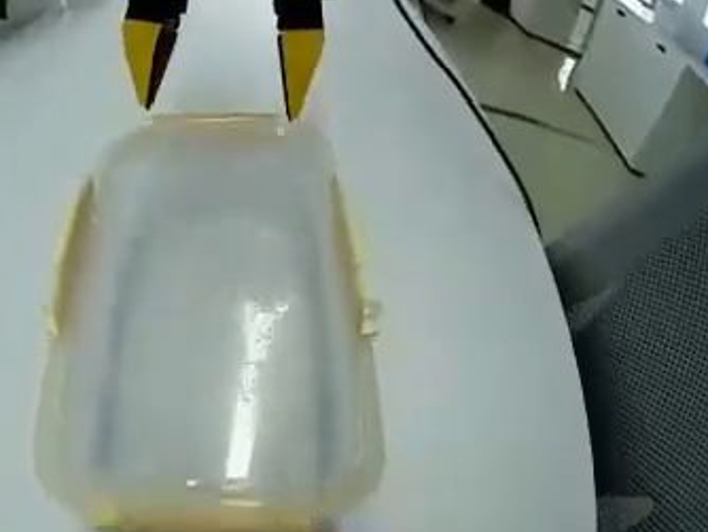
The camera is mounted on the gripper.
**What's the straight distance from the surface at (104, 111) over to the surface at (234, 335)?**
About 9.7 in.

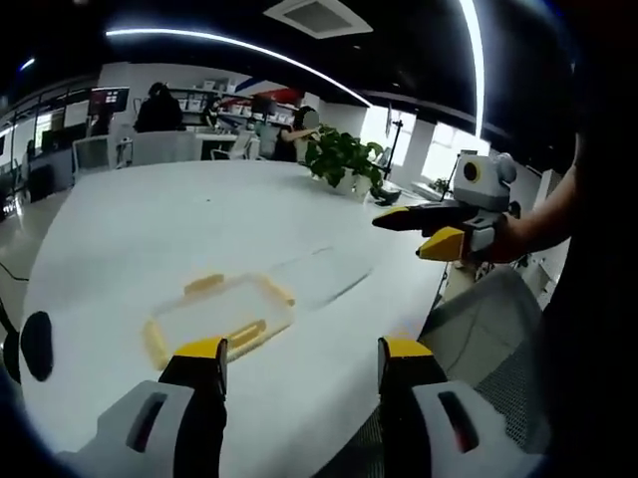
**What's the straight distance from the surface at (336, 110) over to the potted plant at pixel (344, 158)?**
About 256.6 in.

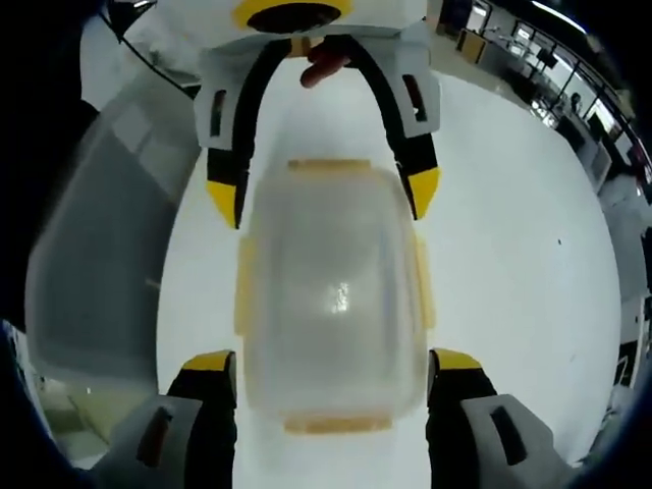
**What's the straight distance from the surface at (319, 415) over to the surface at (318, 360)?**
About 2.2 in.

